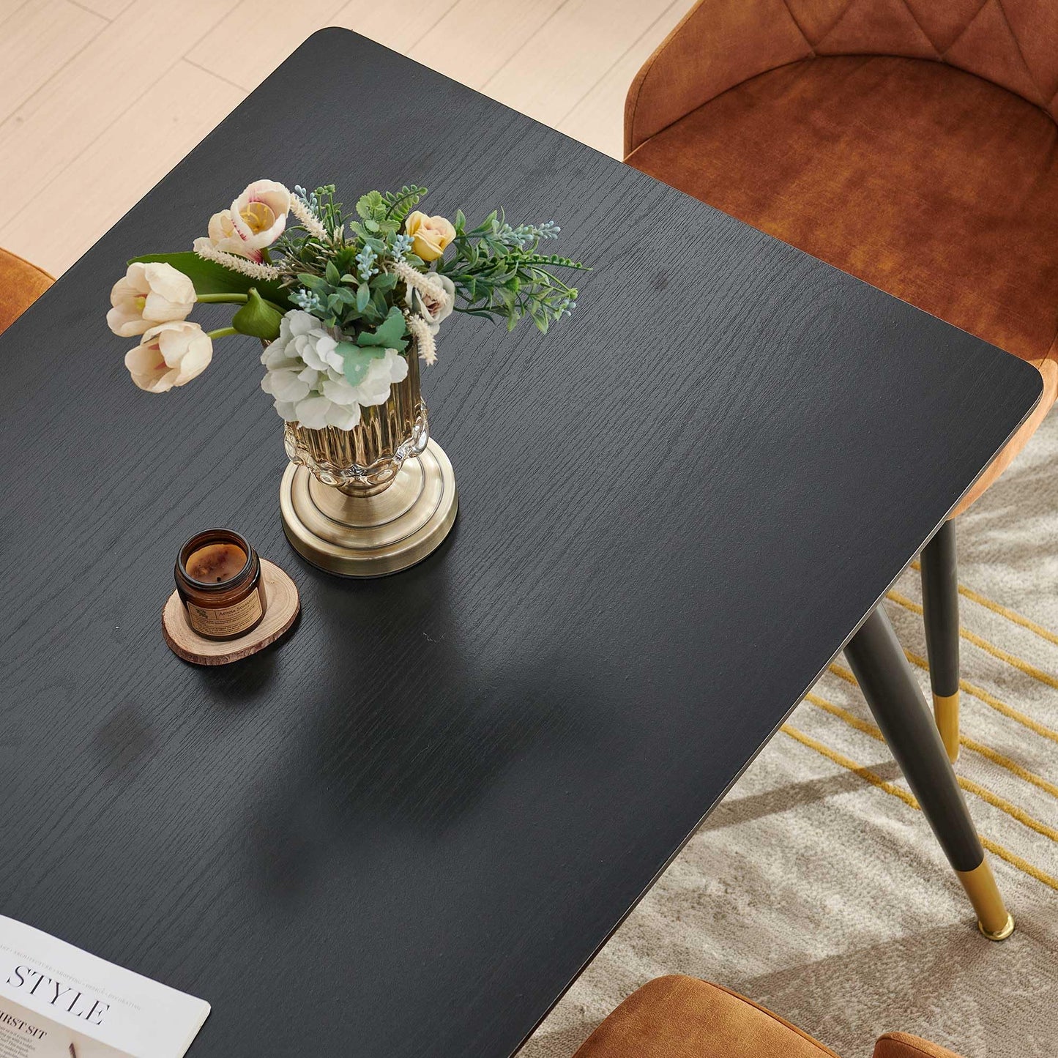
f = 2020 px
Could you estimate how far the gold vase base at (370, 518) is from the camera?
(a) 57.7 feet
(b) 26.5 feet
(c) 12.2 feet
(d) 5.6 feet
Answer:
(d)
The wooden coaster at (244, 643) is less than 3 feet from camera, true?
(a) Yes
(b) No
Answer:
(b)
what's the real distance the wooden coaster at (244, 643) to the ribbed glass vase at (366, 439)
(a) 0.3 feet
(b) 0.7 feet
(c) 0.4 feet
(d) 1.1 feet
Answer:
(b)
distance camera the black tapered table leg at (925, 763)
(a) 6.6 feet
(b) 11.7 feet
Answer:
(a)
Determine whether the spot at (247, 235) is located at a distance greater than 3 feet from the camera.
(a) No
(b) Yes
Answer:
(b)
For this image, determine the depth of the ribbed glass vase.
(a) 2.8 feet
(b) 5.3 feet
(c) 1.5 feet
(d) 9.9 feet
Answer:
(b)
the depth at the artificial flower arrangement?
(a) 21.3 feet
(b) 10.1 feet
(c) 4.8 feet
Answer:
(c)
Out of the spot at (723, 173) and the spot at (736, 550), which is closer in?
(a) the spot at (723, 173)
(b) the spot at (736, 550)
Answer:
(b)
